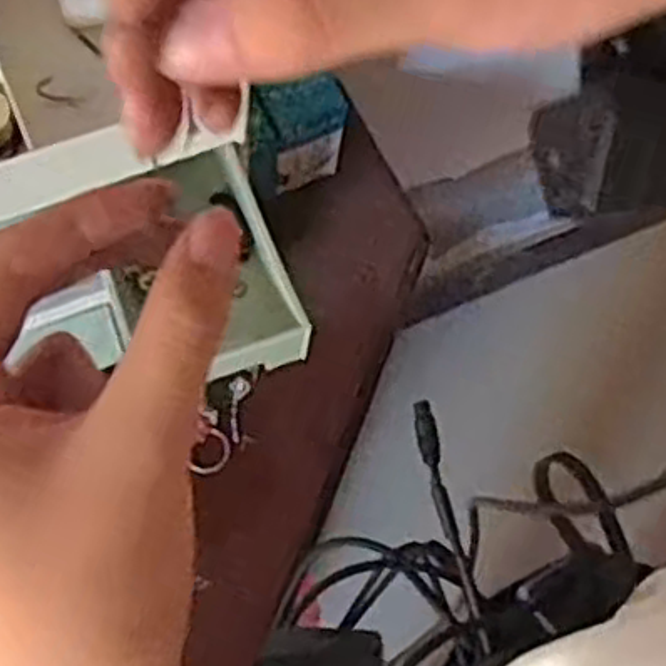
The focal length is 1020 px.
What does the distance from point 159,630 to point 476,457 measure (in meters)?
0.619

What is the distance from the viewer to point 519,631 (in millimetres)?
507

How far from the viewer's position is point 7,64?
0.559 metres

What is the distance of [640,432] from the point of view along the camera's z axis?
31.67 inches

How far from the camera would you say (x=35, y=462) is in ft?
0.691

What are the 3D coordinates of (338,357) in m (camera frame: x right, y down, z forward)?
(0.004, 0.019, 0.796)

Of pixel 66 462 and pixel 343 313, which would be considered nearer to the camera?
pixel 66 462

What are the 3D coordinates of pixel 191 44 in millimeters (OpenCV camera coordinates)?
(-27, -56, 193)

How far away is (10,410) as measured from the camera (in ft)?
0.714

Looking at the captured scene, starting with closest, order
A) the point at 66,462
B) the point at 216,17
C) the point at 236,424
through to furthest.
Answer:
the point at 216,17, the point at 66,462, the point at 236,424

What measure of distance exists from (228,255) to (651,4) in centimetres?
10.3

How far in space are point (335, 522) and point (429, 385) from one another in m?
0.129

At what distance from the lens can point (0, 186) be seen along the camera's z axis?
1.684 feet

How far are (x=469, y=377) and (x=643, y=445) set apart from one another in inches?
5.61

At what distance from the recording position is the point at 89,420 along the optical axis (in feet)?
0.705

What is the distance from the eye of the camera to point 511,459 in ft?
2.666

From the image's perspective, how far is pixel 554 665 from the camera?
403mm

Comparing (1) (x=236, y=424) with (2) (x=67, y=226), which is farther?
(1) (x=236, y=424)

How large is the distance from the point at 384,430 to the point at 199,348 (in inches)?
23.09

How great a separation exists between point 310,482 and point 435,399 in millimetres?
118

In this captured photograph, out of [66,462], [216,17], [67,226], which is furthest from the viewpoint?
[67,226]

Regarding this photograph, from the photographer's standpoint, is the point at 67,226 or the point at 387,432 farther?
the point at 387,432

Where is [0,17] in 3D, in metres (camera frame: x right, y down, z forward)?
(-0.192, -0.182, 0.572)
